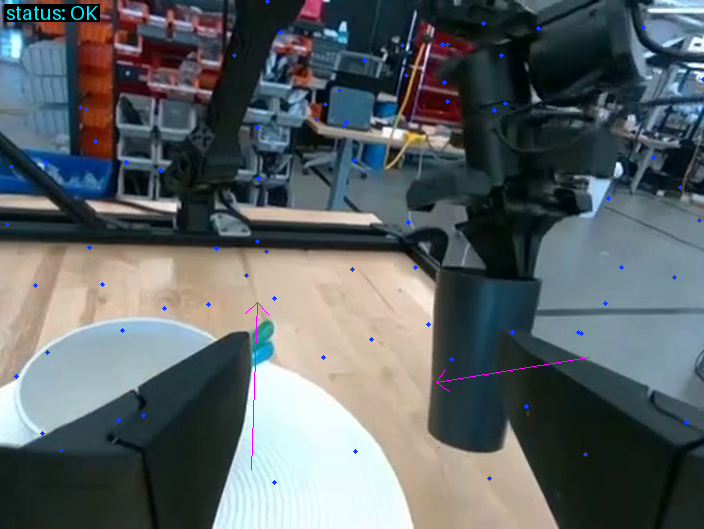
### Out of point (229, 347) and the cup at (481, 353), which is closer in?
point (229, 347)

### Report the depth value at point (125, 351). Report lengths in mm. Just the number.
387

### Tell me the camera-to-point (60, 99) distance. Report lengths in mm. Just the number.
2386

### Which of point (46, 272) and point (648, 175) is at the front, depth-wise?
point (46, 272)

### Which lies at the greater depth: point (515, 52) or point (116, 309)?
point (116, 309)

